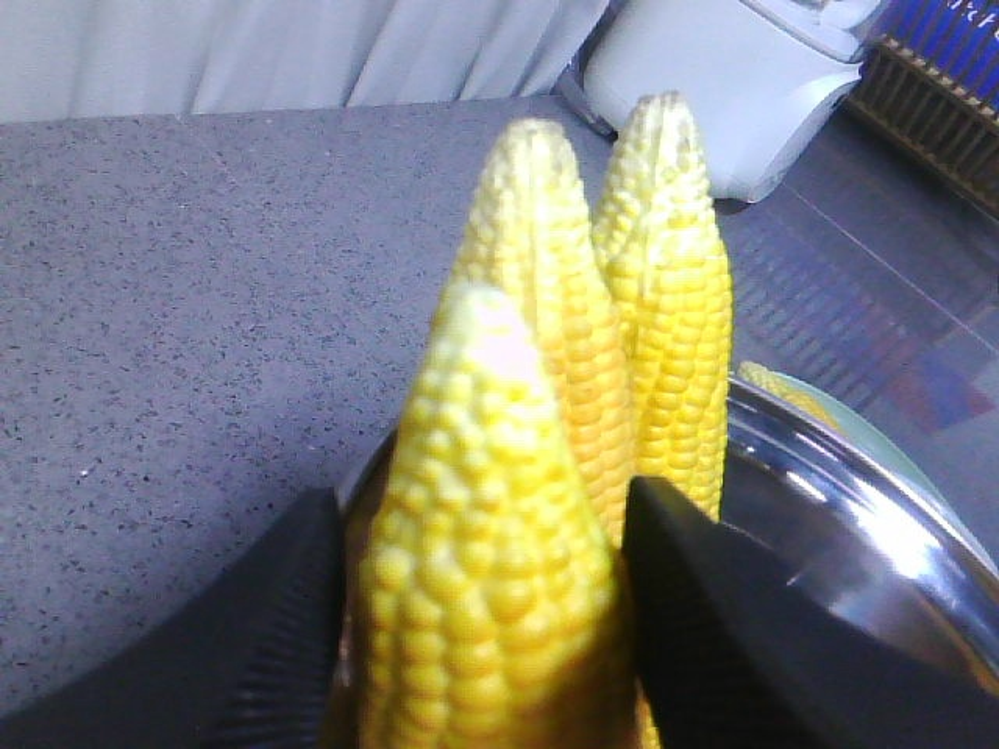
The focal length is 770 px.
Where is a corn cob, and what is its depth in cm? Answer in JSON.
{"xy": [494, 615], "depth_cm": 9.3}
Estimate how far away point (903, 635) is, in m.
0.25
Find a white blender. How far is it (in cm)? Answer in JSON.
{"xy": [760, 69], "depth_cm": 64.3}
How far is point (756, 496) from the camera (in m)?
0.26
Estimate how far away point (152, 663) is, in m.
0.07
